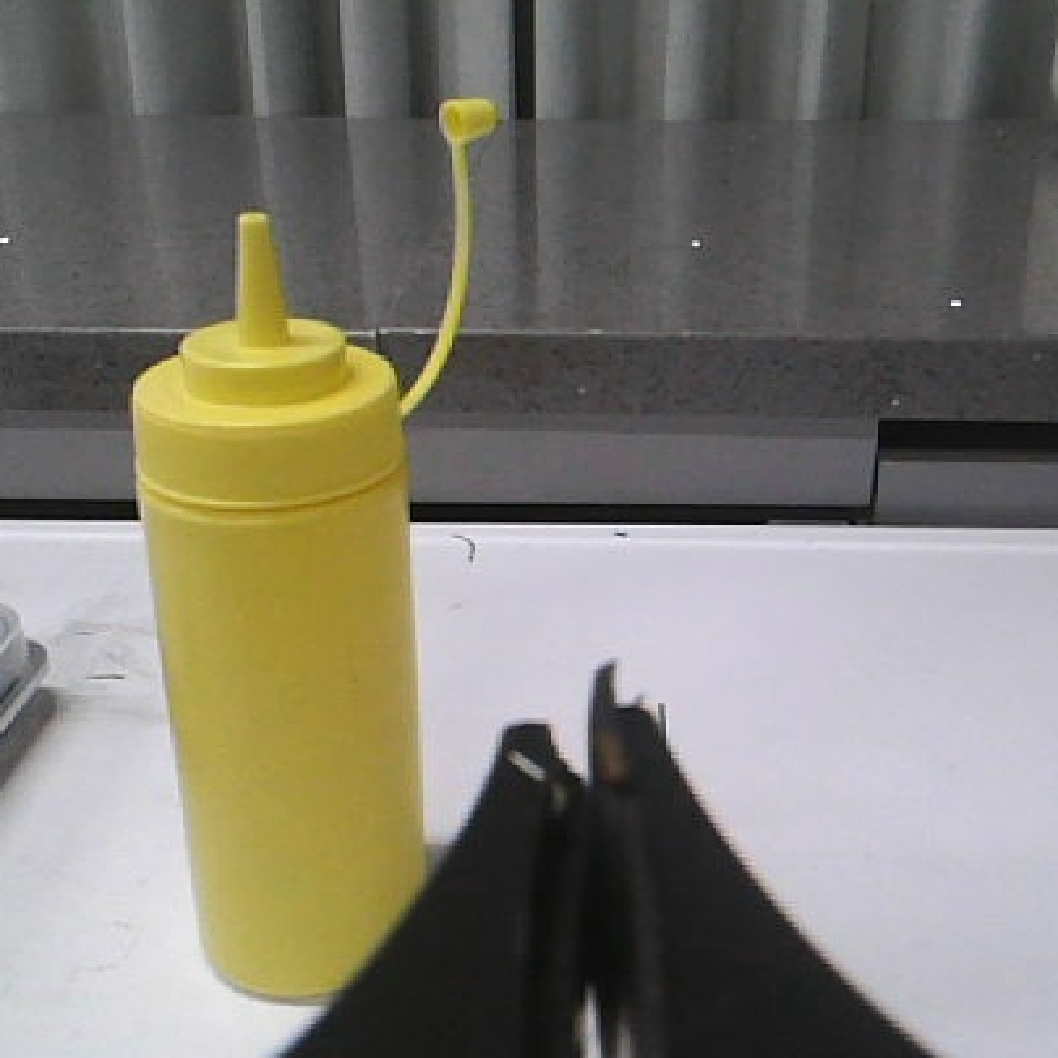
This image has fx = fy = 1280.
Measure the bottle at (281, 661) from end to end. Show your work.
Physical span ≈ 19.9 cm
Edge pixels: (257, 212), (299, 997)
Span in pixels = √((299 - 257)² + (997 - 212)²) = 786 px
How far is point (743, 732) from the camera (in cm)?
44.6
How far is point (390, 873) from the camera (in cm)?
33.6
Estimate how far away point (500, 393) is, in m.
0.570
